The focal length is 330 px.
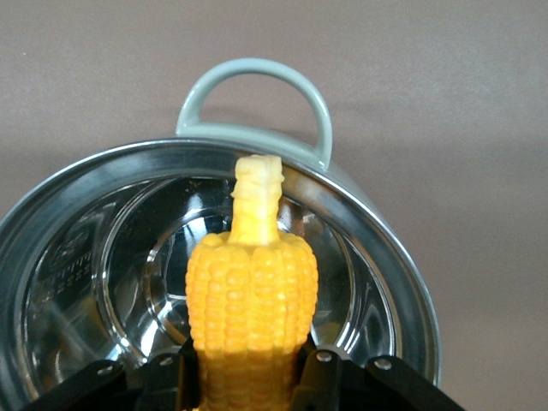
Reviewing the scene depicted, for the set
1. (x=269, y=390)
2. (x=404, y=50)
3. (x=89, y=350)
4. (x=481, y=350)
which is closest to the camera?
(x=269, y=390)

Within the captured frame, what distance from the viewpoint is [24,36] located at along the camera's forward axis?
25.5cm

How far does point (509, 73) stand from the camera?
251 mm

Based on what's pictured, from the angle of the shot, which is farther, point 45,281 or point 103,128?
point 103,128

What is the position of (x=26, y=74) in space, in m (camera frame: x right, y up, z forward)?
(-0.199, 0.106, 0.262)

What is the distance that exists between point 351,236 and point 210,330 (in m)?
0.076

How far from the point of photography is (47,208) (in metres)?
0.145

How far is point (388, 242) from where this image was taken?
147mm

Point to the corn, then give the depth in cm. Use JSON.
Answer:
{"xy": [250, 292], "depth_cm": 10.9}

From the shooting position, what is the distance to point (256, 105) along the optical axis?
0.263 m

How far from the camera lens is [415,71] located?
0.253 meters

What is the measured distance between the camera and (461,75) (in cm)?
25.2

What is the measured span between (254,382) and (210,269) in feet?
0.138

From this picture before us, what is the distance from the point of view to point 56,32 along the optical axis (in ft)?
0.834

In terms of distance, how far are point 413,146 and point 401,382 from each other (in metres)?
0.208

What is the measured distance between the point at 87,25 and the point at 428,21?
0.258 m

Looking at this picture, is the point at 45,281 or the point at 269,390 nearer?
the point at 269,390

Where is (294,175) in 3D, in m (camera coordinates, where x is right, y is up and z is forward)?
(0.008, 0.013, 0.143)
